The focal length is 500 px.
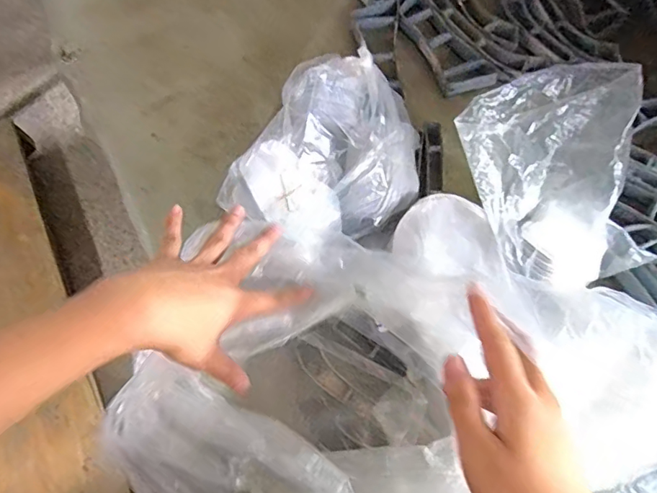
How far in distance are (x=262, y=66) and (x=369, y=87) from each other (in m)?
0.209

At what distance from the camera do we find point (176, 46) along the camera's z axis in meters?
0.849

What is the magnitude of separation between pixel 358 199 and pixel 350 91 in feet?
0.414

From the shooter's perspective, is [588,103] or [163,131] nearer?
[588,103]

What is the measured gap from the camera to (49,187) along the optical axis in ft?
4.876

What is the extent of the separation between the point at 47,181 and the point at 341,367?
1.335 m

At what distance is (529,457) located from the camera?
0.305 meters

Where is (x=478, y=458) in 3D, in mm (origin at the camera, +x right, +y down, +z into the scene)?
(94, 132, 314)

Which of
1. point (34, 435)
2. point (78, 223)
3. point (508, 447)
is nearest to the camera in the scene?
point (508, 447)

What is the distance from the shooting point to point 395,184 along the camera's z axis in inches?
22.66

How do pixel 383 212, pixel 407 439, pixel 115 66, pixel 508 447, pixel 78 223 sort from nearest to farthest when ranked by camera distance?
pixel 508 447, pixel 407 439, pixel 383 212, pixel 115 66, pixel 78 223

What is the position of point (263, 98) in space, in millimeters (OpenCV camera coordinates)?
(-93, -211, 714)

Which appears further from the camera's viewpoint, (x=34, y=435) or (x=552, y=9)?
(x=34, y=435)

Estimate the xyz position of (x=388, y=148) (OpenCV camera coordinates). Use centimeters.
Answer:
(6.8, -11.1, 57.1)

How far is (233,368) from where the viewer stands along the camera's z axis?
41.8cm

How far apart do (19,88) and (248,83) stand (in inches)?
55.04

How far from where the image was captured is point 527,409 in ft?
1.024

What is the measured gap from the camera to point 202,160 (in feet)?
2.303

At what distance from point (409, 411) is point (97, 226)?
1.335 metres

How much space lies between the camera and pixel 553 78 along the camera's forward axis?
0.528 meters

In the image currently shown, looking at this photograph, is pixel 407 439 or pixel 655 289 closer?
pixel 407 439

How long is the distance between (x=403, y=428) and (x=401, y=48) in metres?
0.509

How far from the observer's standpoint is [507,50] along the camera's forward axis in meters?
0.704
